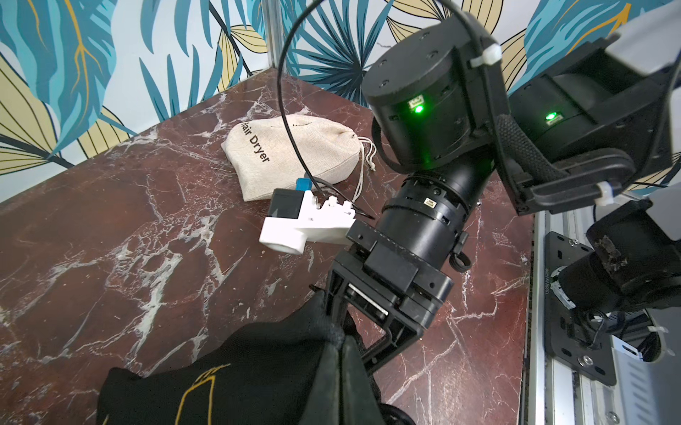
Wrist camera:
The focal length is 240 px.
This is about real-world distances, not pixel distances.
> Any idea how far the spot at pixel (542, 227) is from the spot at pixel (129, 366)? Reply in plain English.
It's about 0.61 m.
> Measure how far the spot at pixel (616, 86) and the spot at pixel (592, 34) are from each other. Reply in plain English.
0.41 m
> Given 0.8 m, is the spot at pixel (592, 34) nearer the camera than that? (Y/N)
Y
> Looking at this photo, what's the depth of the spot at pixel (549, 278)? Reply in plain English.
Looks like 0.35 m.
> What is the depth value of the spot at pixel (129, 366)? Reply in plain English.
The camera is 0.25 m from the spot at pixel (129, 366).
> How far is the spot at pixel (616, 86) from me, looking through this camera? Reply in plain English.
Somewhere near 0.14 m.
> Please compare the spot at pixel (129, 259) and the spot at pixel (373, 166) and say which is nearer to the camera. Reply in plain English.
The spot at pixel (129, 259) is closer.
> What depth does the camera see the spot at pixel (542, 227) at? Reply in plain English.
Its depth is about 0.42 m.
